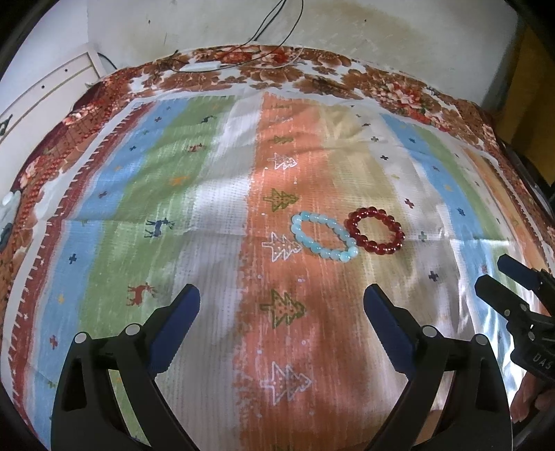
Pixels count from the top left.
Judging by eye, the spot at (301, 189) is 0.272 metres from the camera.
The estimated depth of the spot at (231, 190) from the camera is 0.256 metres.
Of the spot at (278, 341) and the spot at (359, 62), the one farther from the camera is the spot at (359, 62).
